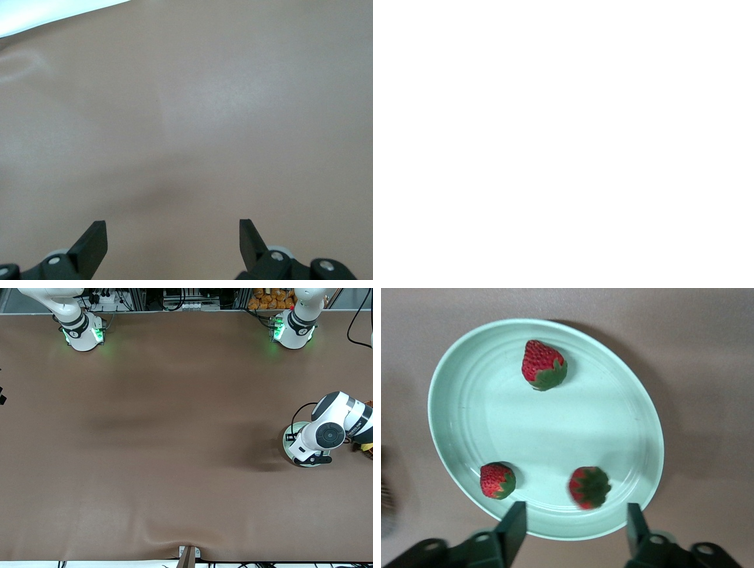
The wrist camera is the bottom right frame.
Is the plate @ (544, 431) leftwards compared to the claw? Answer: yep
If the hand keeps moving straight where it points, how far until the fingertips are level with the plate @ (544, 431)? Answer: roughly 6.5 cm
